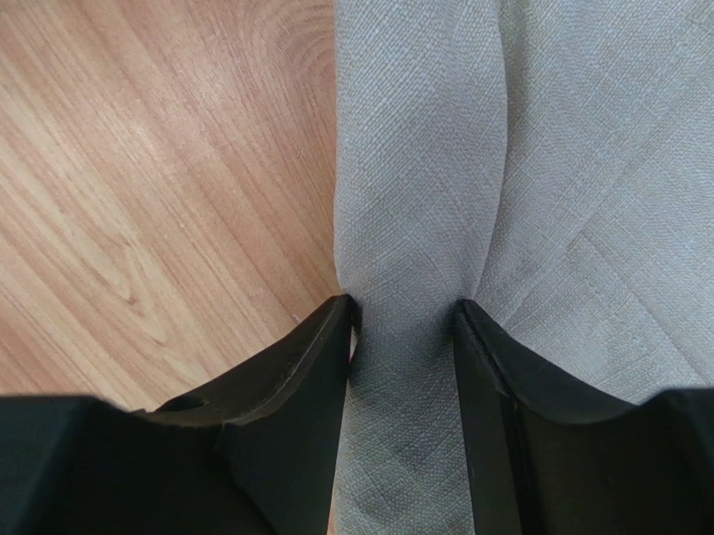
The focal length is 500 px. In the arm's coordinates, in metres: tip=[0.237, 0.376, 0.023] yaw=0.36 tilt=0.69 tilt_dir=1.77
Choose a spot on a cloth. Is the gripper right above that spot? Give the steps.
Cloth: pixel (623, 136)
Where the gripper would land: (401, 310)
Offset right in the picture ≈ 0.069 m
Offset up in the picture ≈ 0.050 m
Picture right, in the arm's axes = (cos(yaw), sin(yaw)) = (cos(0.36), sin(0.36)) = (0.936, 0.352)
Picture up, in the arm's axes = (-sin(yaw), cos(yaw)) = (-0.352, 0.936)
Move = offset right · picture right + offset up · picture up = 0.069 · (0.936, 0.352) + 0.050 · (-0.352, 0.936) = (0.047, 0.071) m
New position = tip + move = (0.237, 0.376) + (0.047, 0.071) = (0.284, 0.447) m
Distance to move = √(0.047² + 0.071²) = 0.085 m
Lined up (within 0.02 m)? 0.085 ≥ 0.02, so no
